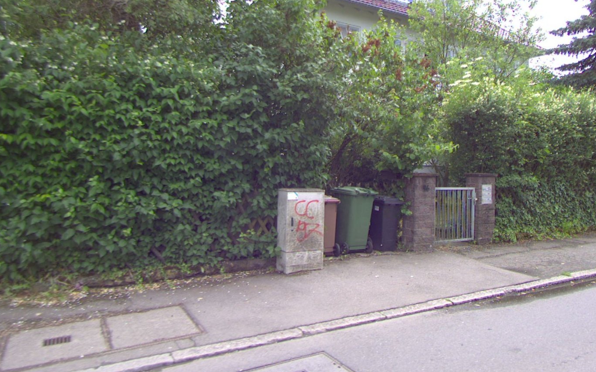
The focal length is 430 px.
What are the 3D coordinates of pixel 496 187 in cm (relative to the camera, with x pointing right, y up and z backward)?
(406, -4, -868)

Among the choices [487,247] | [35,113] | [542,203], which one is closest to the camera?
[35,113]

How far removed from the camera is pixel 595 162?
10624mm

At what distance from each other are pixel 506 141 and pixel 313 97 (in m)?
4.69

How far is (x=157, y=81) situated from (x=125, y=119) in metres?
0.63

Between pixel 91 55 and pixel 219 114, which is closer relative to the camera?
pixel 91 55

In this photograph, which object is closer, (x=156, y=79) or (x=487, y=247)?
(x=156, y=79)

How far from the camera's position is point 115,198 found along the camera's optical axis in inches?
200

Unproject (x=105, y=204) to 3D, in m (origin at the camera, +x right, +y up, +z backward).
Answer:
(-2.27, -0.20, -5.15)

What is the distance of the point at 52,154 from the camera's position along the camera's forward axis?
190 inches

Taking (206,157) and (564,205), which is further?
(564,205)

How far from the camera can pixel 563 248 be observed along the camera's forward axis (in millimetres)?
8017

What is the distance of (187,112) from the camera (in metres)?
5.48

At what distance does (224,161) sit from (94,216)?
1.67 metres

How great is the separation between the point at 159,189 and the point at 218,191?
0.73m

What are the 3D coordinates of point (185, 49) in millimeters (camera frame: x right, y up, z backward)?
(-1610, 1876, -6094)

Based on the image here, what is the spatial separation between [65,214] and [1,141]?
3.26 feet

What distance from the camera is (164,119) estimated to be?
528 cm

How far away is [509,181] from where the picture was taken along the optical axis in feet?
28.5

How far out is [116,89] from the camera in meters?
5.04

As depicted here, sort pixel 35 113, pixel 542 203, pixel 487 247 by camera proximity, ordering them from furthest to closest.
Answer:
pixel 542 203 → pixel 487 247 → pixel 35 113

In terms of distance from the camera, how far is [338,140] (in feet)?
29.2

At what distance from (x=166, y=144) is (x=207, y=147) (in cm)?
54
